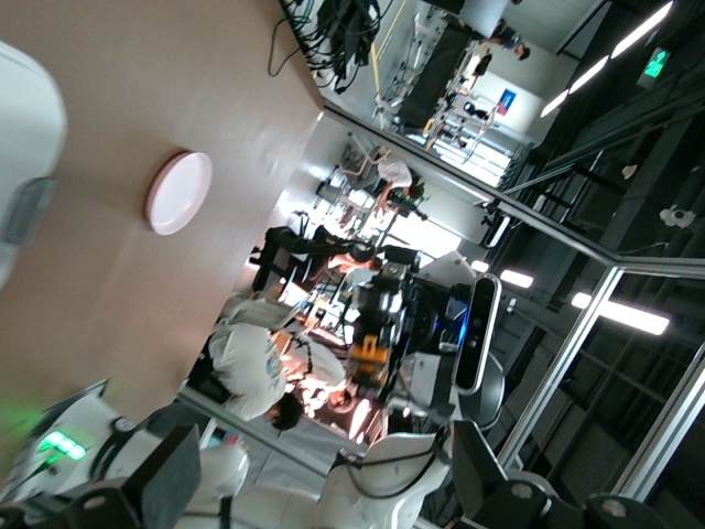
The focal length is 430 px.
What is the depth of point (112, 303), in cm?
87.0
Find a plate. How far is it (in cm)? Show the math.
Position in the image: (182, 182)
Edge pixels: (157, 233), (198, 152)
Size in pixels = √((198 − 157)² + (233 − 152)²) = 91 px
Actual size ≈ 18.8 cm
Depth = focal length × actual size / size in pixels = 430 × 18.8 / 91 = 88.8 cm
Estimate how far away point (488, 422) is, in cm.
39.5
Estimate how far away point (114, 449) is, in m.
0.915
